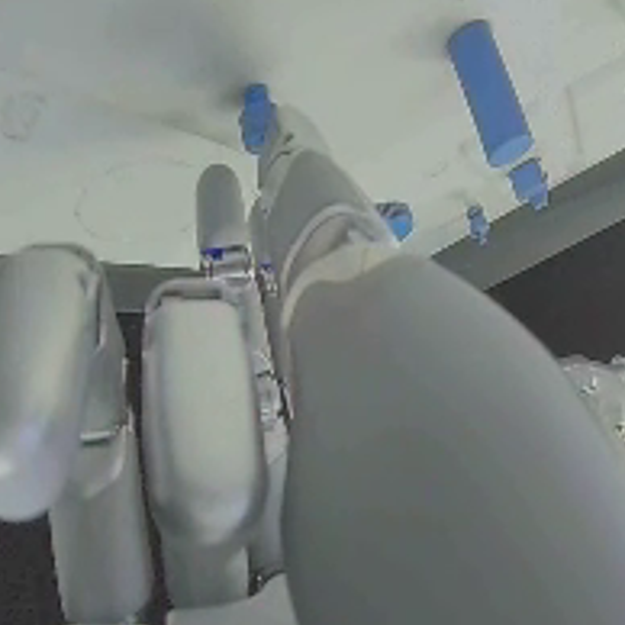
How much distance separates the camera from the small blue peg near (x=259, y=114)?
5.0 inches
Is it the case that the point at (x=497, y=17) lies farther from the camera than the point at (x=95, y=194)?
nope
How far from the camera would you say the point at (x=507, y=62) is?
6.3 inches
Depth reading at the point at (x=539, y=8)?
5.3 inches
Find the real distance, not the image one, between the small blue peg near (x=259, y=114) and the point at (x=497, y=17).
3.6 inches
How far away does the point at (x=124, y=104) sit from the point where this was shot?
4.9 inches
Work out how far the point at (x=95, y=194) is from the point at (x=333, y=27).
4.6 inches
